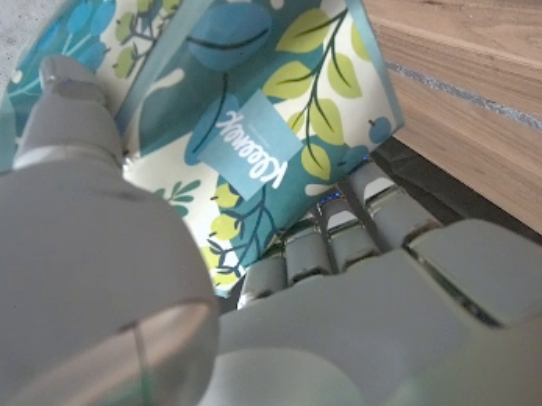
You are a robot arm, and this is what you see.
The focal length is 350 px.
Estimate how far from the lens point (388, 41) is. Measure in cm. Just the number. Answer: 46.7
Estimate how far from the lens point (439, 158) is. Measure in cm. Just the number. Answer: 63.0
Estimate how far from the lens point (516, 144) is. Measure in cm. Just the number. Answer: 38.2
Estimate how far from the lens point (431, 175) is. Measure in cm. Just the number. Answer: 66.8
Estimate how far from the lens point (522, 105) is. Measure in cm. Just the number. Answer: 32.4
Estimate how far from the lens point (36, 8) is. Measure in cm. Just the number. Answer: 75.1
